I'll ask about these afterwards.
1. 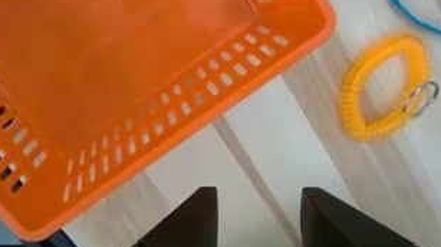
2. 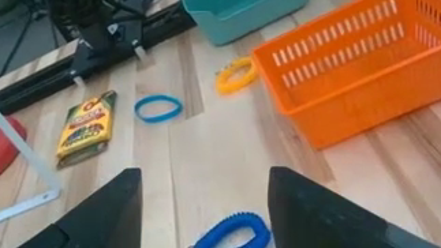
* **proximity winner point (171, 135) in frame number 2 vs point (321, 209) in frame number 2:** point (321, 209) in frame number 2
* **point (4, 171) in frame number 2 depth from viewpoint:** 0.556 m
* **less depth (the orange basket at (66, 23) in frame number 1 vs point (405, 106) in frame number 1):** the orange basket at (66, 23) in frame number 1
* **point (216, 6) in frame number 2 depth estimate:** 0.631 m
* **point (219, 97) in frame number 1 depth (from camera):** 0.188 m
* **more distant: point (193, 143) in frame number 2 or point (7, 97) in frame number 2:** point (7, 97) in frame number 2
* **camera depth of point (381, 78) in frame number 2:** 0.327 m
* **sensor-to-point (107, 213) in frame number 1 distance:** 0.250 m
